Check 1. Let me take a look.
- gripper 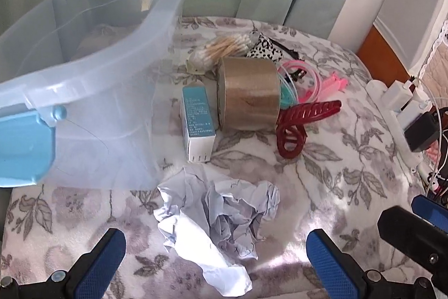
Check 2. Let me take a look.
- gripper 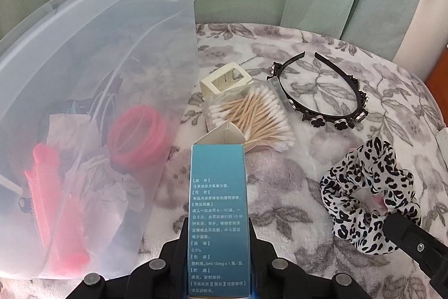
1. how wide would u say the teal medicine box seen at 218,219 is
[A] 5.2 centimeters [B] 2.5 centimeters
[B] 2.5 centimeters
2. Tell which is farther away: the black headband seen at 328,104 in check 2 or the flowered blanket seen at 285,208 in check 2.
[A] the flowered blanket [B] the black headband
[B] the black headband
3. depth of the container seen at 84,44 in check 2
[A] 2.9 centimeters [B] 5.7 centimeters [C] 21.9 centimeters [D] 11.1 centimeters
[B] 5.7 centimeters
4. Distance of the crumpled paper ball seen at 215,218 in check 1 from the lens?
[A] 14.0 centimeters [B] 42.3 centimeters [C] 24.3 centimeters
[A] 14.0 centimeters
